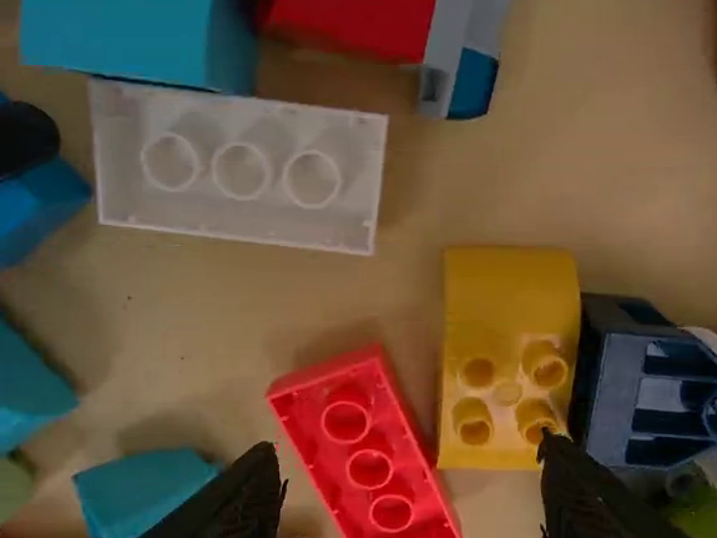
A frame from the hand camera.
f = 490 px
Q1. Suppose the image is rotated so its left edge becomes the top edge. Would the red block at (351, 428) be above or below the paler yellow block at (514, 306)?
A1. Above.

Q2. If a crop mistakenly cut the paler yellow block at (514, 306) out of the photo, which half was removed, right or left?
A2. Right.

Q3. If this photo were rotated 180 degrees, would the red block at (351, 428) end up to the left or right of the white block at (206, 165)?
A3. Left.

